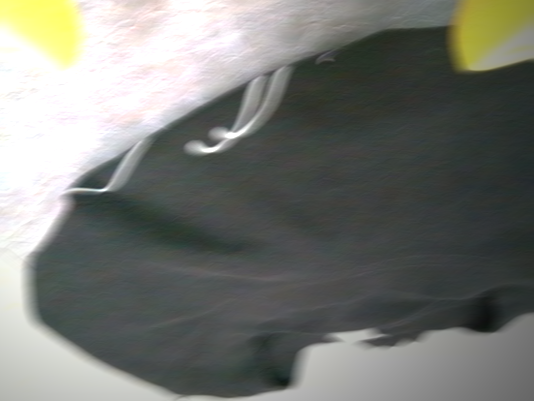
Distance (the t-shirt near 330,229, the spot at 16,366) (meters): 0.292
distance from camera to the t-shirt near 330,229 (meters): 0.147
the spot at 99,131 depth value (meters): 0.178
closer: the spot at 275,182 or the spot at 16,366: spot at 275,182
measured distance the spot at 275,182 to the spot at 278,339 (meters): 0.144
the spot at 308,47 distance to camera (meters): 0.158
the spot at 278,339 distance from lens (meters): 0.253
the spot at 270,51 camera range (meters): 0.158
